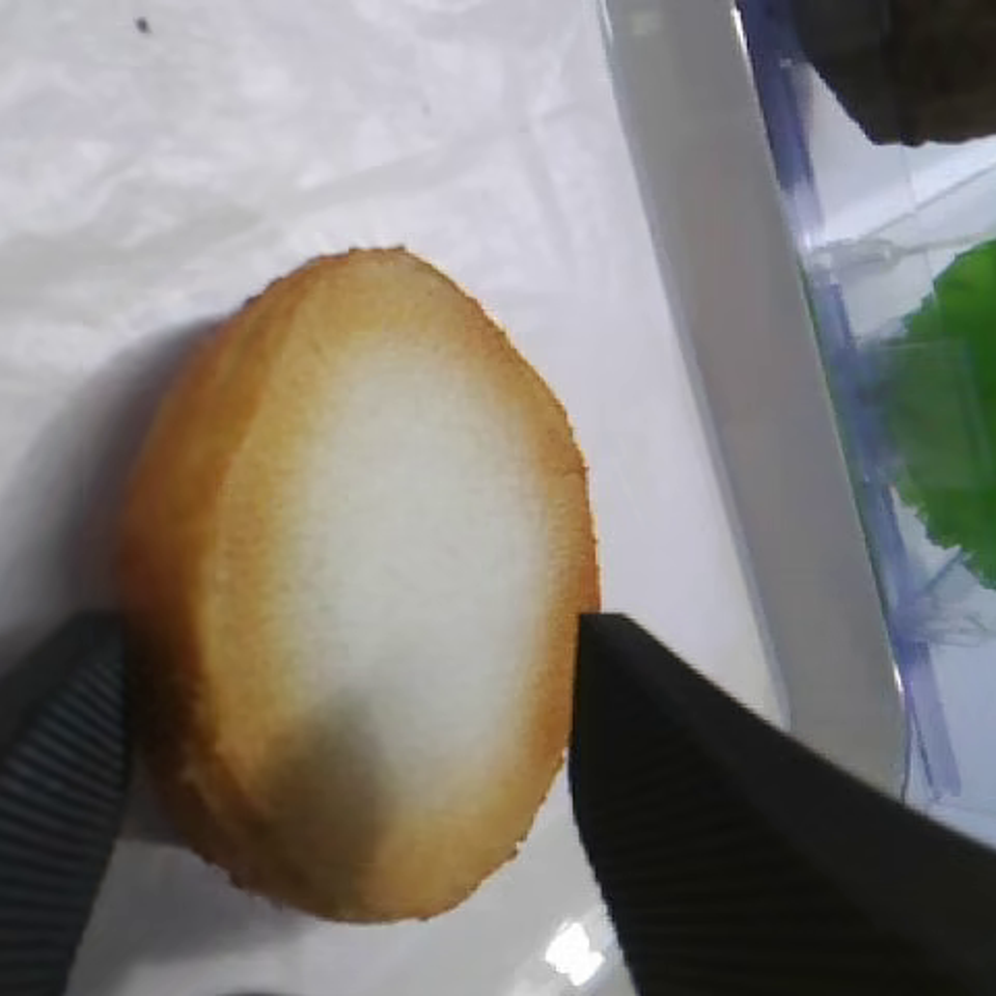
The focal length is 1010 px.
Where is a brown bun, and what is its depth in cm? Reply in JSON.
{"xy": [360, 565], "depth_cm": 14.0}
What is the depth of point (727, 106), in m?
0.21
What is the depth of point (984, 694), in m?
0.32
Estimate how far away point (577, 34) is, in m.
0.21
